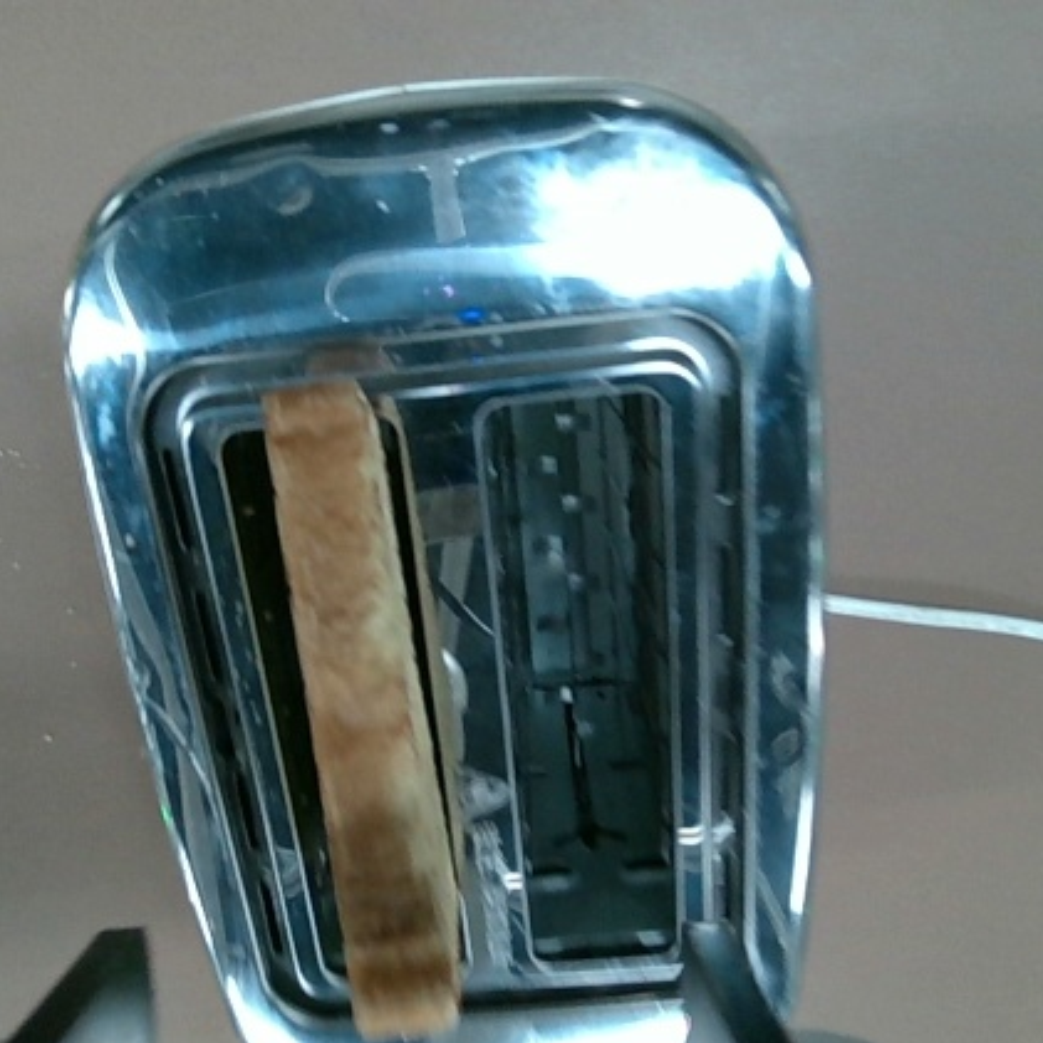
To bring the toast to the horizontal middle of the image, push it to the right.
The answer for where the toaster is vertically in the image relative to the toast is up.
